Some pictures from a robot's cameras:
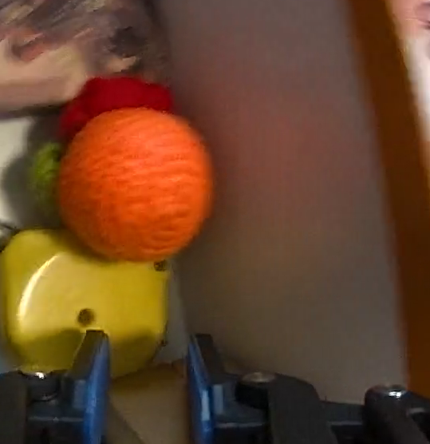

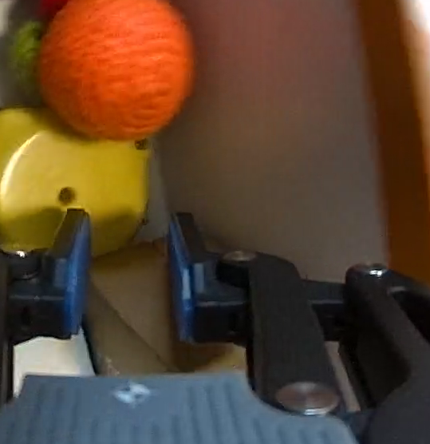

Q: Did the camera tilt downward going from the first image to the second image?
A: yes
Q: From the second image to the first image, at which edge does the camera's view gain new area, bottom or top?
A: top
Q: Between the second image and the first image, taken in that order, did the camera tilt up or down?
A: up
